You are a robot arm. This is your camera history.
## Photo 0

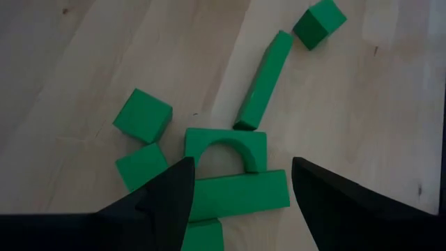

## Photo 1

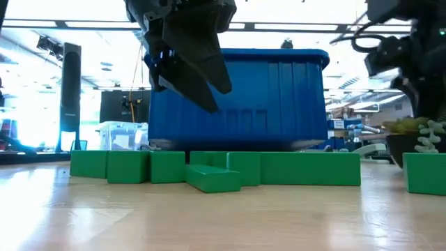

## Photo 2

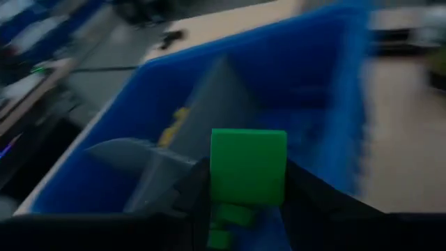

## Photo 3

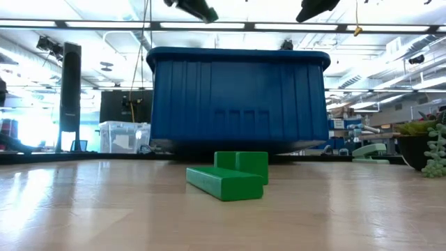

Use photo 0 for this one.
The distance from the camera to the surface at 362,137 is 22.1 cm.
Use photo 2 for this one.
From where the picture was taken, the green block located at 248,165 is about 8.9 cm away.
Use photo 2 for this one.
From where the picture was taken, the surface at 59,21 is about 409.4 cm away.
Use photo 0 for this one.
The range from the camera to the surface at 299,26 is 22.2 cm.
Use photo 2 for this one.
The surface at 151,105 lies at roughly 58.1 cm from the camera.
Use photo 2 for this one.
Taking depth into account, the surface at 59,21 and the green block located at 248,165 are 540.6 cm apart.
